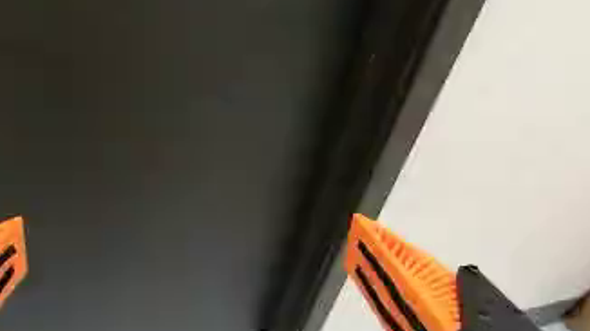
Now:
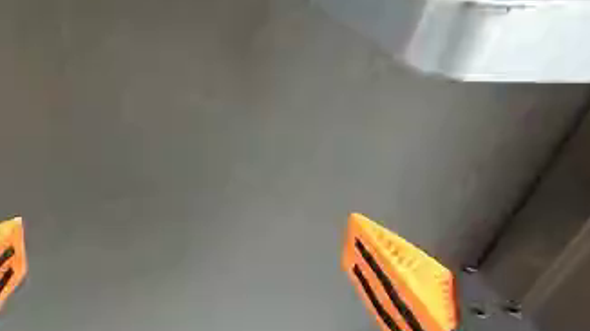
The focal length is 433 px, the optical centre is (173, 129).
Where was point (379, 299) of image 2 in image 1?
on the gripper
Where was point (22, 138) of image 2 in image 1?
out of view
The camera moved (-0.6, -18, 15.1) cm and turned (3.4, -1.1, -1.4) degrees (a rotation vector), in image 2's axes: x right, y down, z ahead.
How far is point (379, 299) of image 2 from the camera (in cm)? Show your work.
In image 1: it moves with the camera, so can't triangulate
Estimated depth: about 15.5 cm
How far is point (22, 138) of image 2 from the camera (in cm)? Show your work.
In image 1: out of view, so can't triangulate
Estimated depth: about 18.5 cm
